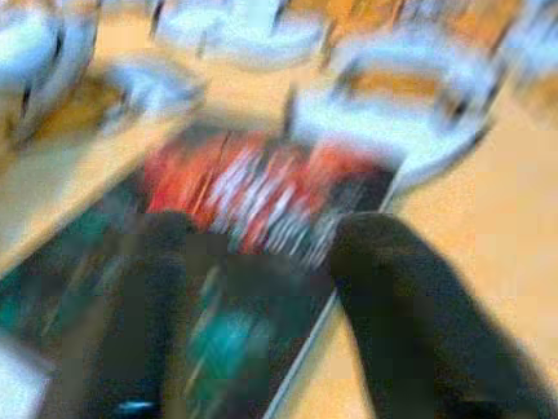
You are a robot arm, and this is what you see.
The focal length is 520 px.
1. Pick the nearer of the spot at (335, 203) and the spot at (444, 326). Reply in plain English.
Looking at the spot at (335, 203) and the spot at (444, 326), what sits nearer the lens is the spot at (444, 326).
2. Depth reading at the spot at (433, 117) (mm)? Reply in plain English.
In camera coordinates, the spot at (433, 117) has a depth of 416 mm.
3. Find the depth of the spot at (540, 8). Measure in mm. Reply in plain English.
From the viewpoint of this photo, the spot at (540, 8) is 675 mm away.
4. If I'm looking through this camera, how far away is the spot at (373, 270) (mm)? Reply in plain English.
From the viewpoint of this photo, the spot at (373, 270) is 82 mm away.
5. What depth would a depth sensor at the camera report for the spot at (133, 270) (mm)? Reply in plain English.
The camera depth at the spot at (133, 270) is 74 mm.
